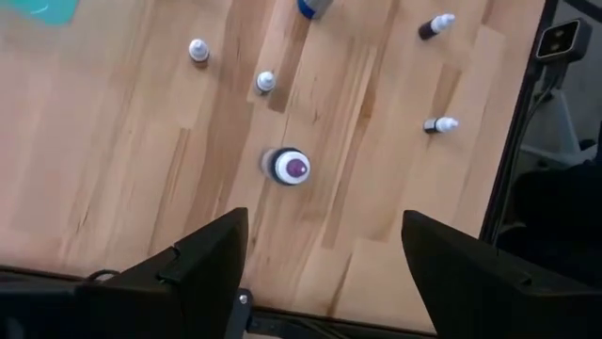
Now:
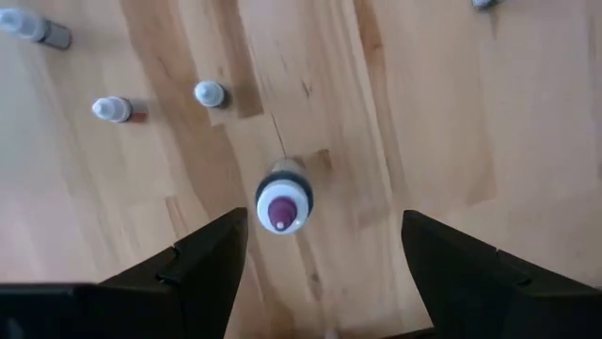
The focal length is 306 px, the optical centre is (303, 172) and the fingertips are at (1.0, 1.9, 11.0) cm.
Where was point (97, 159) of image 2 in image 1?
[150, 72]
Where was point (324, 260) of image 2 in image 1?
[267, 230]
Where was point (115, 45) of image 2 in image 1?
[214, 9]
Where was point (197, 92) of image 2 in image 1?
[262, 75]
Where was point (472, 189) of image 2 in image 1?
[376, 230]
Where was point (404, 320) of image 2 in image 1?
[295, 301]
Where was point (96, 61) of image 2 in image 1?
[196, 10]
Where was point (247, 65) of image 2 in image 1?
[290, 79]
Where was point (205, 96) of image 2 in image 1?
[267, 81]
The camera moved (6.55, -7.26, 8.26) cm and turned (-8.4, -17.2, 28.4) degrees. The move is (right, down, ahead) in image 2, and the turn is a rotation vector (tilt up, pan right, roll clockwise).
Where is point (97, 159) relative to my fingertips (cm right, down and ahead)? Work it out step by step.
Match in image 1: (150, 72)
Lens distortion: small
Without the rotation = (150, 72) rotated by (8.4, 17.2, -28.4) degrees = (210, 95)
Disparity in x = 210 - 97 = 113 px
Pixels from centre = 210 - 303 = -93 px
Depth = (focal length × move right - pixels from centre × move ahead) / disparity = (306 × 6.55 - (-93) × 8.26) / 113 = (2004.3 - (-768.18)) / 113 = 2772.48 / 113 = 24.5 cm
Right of the camera ≈ -16.7 cm
Down from the camera ≈ -1.0 cm
Offset = (right, down, depth) - fingertips = (-16.7, -1.0, 24.5) - (1.0, 1.9, 11.0) = (-17.7, -2.9, 13.5) cm
Would closing now pinch that exact spot? no
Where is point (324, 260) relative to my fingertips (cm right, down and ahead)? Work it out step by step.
Match in image 1: (267, 230)
Lens distortion: small
Without the rotation = (267, 230) rotated by (8.4, 17.2, -28.4) degrees = (377, 174)
Disparity in y = 174 - 260 = -86 px
Pixels from centre = 174 - 172 = 2 px
Depth = (focal length × move down - pixels from centre × move ahead) / disparity = (306 × (-7.26) - 2 × 8.26) / (-86) = (-2221.56 - 16.52) / (-86) = -2238.08 / (-86) = 26.0 cm
Right of the camera = (x - centre x) × depth / focal length = (324 - 303) × 26.0 / 306 = 1.8 cm
Down from the camera = (y - centre y) × depth / focal length = (260 - 172) × 26.0 / 306 = 7.5 cm
Offset = (right, down, depth) - fingertips = (1.8, 7.5, 26.0) - (1.0, 1.9, 11.0) = (0.8, 5.6, 15.0) cm
Would closing now pinch that exact spot? no
